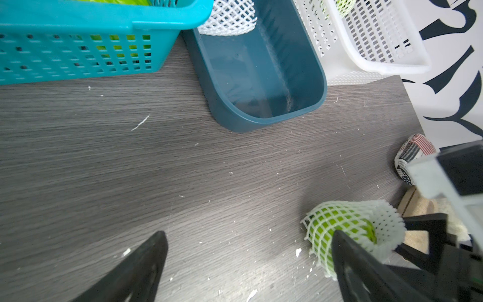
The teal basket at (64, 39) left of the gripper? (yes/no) Yes
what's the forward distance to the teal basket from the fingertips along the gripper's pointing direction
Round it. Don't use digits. Seven centimetres
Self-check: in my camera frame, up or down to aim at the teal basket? Up
